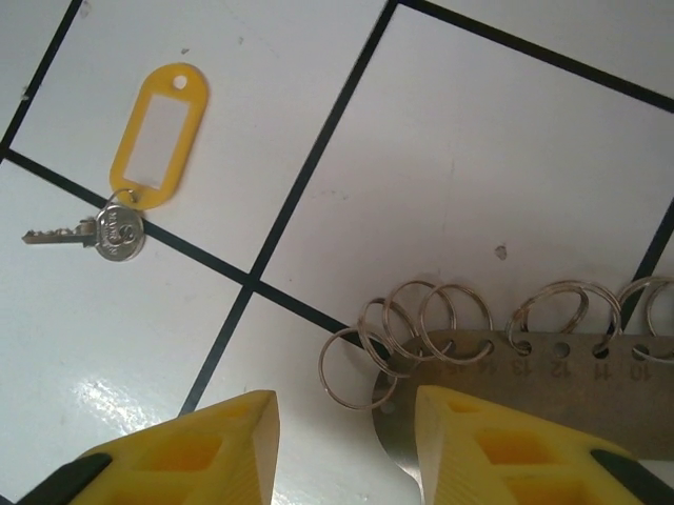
Q: Using top-left origin pixel coordinates, which of the yellow plastic tag at [158, 130] or the small silver key at [74, 235] has the maximum vertical coordinate?
A: the small silver key
Q: After turning the picture upside down, would the small silver key at [74, 235] end up nearer the top edge than the yellow plastic tag at [158, 130]?
A: yes
Q: After mirroring the image top-to-bottom, on which side of the gripper, left or right, would the small silver key at [74, 235] sit?
A: left
